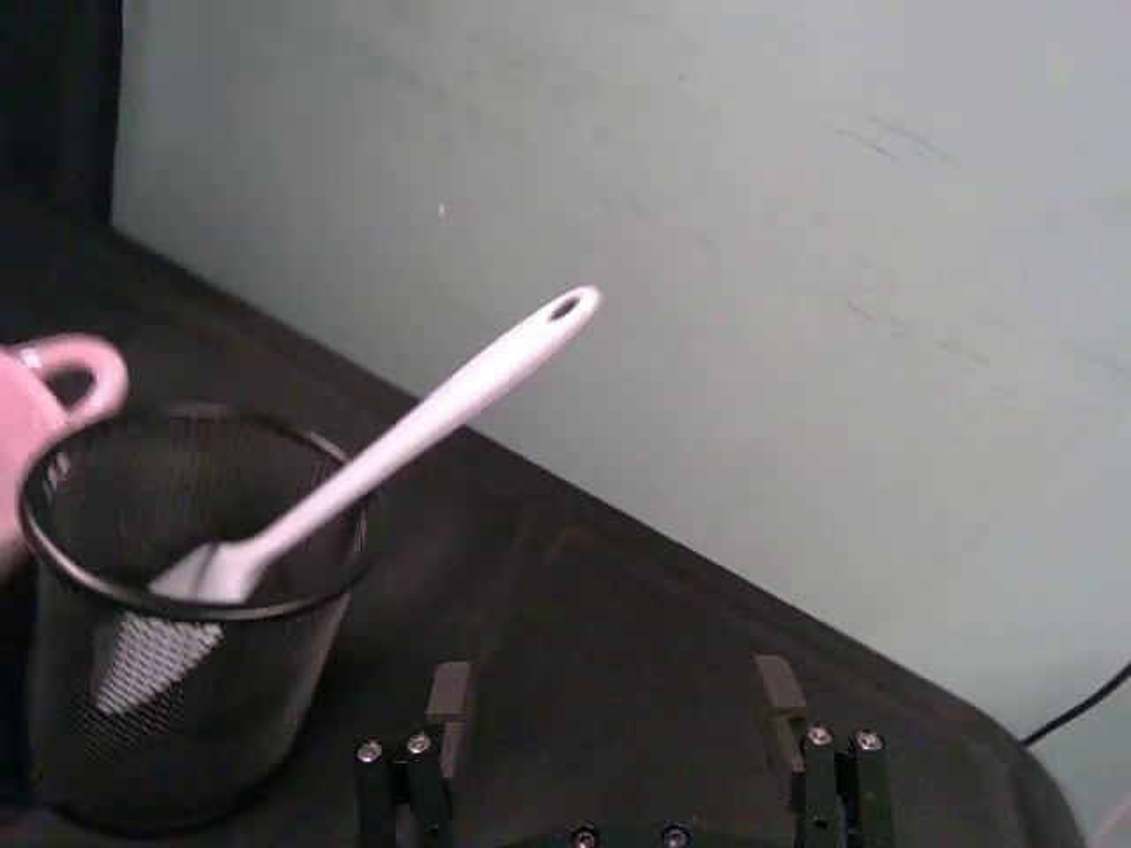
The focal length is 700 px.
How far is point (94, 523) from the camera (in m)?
0.208
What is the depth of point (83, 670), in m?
0.174
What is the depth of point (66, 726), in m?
0.190
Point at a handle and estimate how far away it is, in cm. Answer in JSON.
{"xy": [523, 348], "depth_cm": 20.1}
